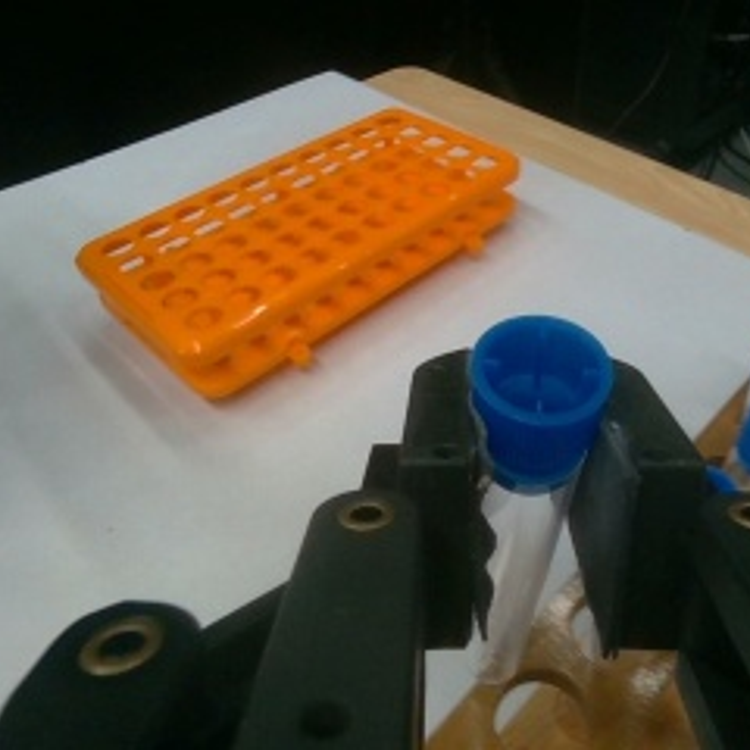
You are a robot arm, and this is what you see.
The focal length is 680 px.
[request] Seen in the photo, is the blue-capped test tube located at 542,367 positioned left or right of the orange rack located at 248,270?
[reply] right
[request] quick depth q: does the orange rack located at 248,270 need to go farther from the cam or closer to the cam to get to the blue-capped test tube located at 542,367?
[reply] closer
